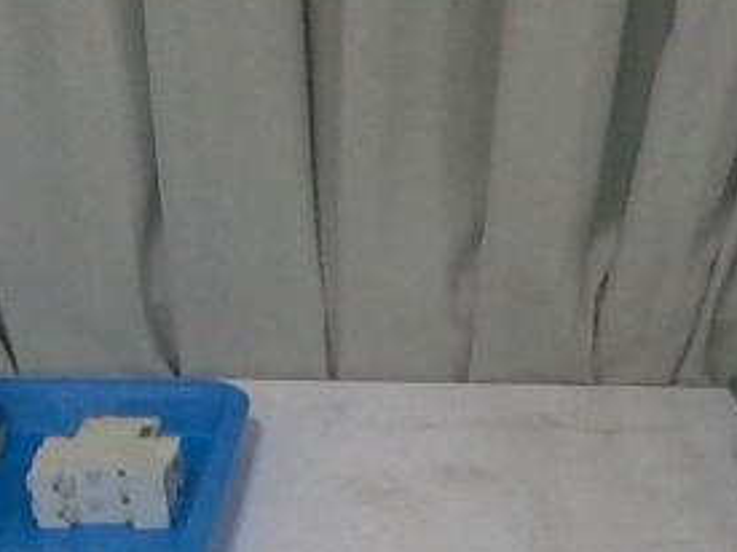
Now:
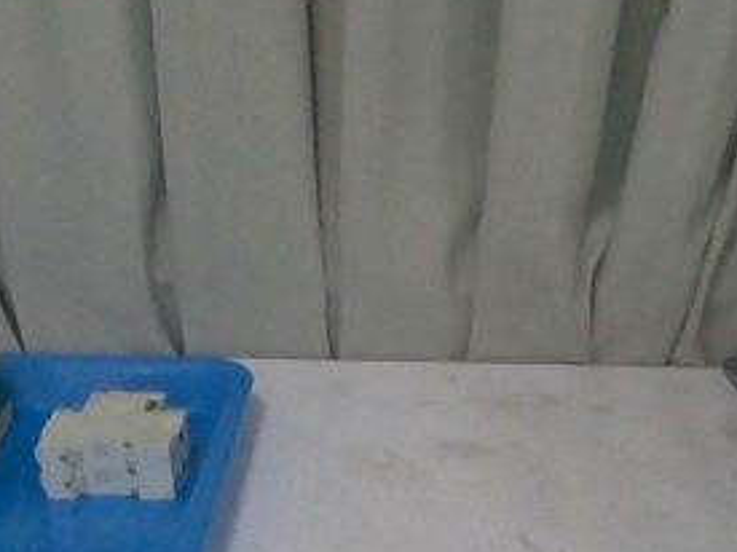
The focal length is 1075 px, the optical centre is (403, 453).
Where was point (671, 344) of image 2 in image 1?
[676, 364]
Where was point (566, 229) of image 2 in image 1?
[569, 248]
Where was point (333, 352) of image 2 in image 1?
[332, 373]
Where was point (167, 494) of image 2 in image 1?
[162, 523]
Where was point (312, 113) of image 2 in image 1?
[309, 132]
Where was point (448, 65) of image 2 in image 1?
[449, 83]
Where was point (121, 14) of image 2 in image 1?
[115, 32]
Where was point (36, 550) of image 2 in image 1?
out of view
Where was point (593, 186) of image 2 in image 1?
[597, 204]
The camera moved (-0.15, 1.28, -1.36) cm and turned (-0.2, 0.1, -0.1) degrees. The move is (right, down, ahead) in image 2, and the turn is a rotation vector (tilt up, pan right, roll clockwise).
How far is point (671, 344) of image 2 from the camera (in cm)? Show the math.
Same point in image 1: (676, 364)
Lens distortion: small
With the camera's turn undone = (676, 364) rotated by (0.2, -0.1, 0.1) degrees = (674, 361)
Disparity in y = 361 - 344 = 17 px
Pixels from centre = 361 - 453 = -92 px
Depth = (focal length × move down - pixels from centre × move ahead) / disparity = (1075 × 1.28 - (-92) × (-1.36)) / 17 = (1376 - 125.12) / 17 = 1250.88 / 17 = 73.6 cm
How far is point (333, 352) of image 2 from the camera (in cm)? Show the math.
Same point in image 1: (332, 373)
Lens distortion: small
With the camera's turn undone = (332, 373) rotated by (0.2, -0.1, 0.1) degrees = (330, 369)
Disparity in y = 369 - 352 = 17 px
Pixels from centre = 369 - 453 = -84 px
Depth = (focal length × move down - pixels from centre × move ahead) / disparity = (1075 × 1.28 - (-84) × (-1.36)) / 17 = (1376 - 114.24) / 17 = 1261.76 / 17 = 74.2 cm
